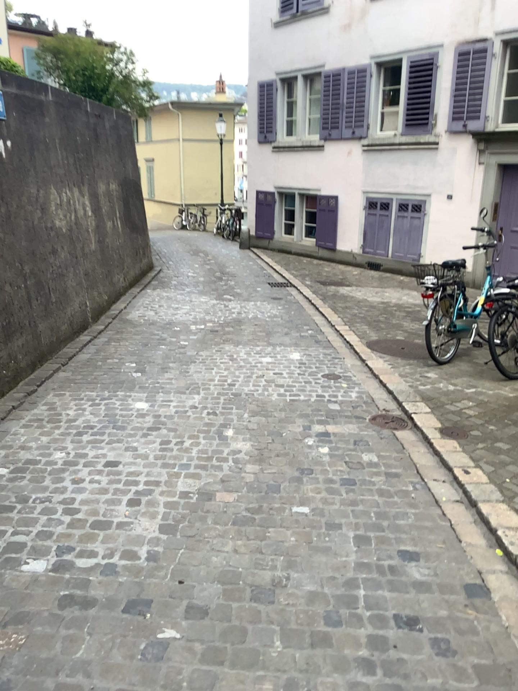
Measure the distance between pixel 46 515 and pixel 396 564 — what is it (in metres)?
1.61

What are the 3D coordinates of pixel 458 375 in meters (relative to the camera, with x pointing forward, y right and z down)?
(4.87, 1.72, 0.32)

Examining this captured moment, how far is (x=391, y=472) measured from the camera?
3250 mm

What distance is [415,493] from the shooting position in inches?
119

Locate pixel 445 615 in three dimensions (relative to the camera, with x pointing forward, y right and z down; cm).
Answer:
(214, 71, 105)

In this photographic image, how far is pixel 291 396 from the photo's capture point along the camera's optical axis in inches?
171

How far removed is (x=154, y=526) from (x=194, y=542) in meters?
0.22

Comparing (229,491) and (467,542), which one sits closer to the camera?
(467,542)

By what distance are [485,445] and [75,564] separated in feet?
8.16

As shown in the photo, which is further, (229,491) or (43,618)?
(229,491)

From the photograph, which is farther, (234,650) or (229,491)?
(229,491)

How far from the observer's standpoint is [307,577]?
7.62 ft

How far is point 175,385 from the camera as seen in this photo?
4.41 metres

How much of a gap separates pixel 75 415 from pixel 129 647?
2.13m

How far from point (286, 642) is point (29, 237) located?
3.92 m

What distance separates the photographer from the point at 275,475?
124 inches

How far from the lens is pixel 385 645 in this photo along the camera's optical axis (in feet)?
6.50

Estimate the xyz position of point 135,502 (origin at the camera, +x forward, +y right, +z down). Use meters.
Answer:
(2.81, -0.61, 0.81)

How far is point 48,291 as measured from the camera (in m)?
4.90

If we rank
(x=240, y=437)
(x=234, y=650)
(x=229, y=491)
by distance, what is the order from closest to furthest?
(x=234, y=650) → (x=229, y=491) → (x=240, y=437)

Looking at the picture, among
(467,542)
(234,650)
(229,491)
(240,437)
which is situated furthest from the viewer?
(240,437)

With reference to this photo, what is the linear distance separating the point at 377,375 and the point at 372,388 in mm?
324

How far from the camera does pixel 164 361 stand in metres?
4.92
